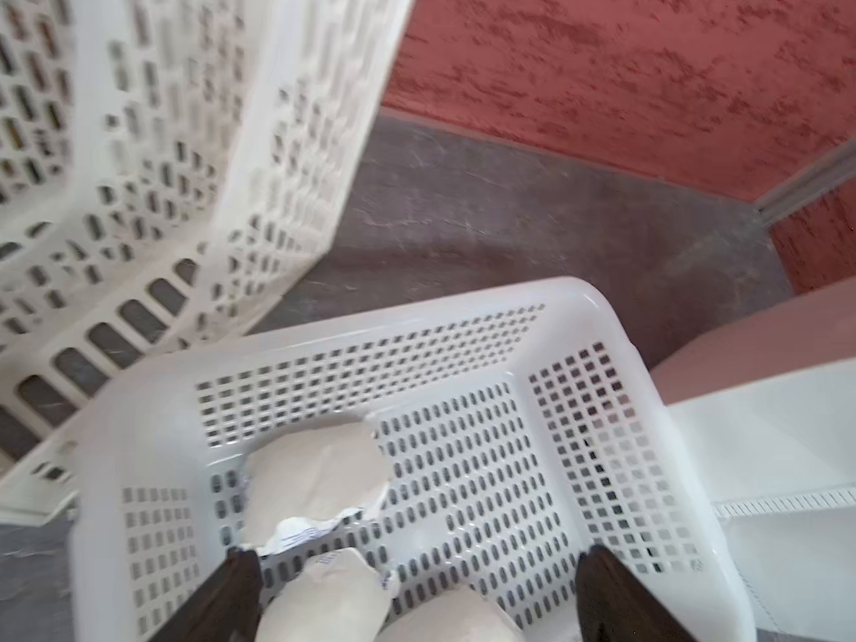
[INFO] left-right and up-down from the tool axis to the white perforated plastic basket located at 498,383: Right: 0.073 metres / down: 0.138 metres.
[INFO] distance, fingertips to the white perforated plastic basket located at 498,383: 0.312 metres.
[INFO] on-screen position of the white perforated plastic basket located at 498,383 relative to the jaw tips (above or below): Above.
